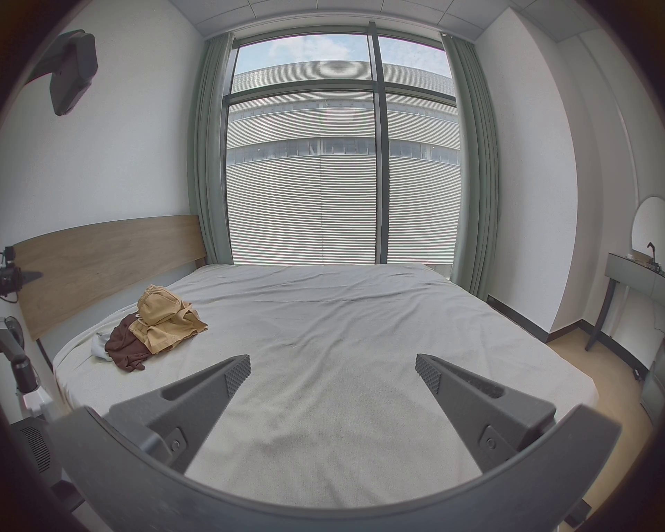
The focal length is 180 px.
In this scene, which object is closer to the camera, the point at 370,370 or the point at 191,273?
the point at 370,370

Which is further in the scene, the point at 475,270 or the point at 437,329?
the point at 475,270

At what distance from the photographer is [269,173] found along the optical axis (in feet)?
4.70

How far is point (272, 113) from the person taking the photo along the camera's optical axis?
1.29 meters

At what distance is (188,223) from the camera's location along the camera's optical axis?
1261 millimetres

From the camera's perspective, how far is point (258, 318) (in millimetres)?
686

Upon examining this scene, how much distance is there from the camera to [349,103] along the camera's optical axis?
1272 millimetres

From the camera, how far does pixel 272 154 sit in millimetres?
1389

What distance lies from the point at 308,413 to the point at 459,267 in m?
1.59

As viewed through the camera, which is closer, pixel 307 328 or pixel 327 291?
pixel 307 328

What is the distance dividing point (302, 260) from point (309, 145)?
1020mm

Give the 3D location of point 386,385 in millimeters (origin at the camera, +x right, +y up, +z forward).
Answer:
(128, -281, 368)

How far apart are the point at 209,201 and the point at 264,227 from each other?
1.771ft

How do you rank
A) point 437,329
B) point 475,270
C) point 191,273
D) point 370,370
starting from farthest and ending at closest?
point 475,270 → point 191,273 → point 437,329 → point 370,370

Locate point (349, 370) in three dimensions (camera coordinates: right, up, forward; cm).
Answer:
(4.5, -27.0, 42.9)

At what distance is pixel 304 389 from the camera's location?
0.37 metres

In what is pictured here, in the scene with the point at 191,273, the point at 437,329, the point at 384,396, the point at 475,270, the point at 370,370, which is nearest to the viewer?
the point at 384,396

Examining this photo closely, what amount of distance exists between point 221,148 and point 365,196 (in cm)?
140.6

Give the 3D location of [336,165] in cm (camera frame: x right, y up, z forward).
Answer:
(3.1, 86.9, 142.2)

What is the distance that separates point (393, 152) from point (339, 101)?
0.70m

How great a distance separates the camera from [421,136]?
1.23 m

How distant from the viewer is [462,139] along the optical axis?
1117 mm

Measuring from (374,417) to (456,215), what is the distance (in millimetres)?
1656
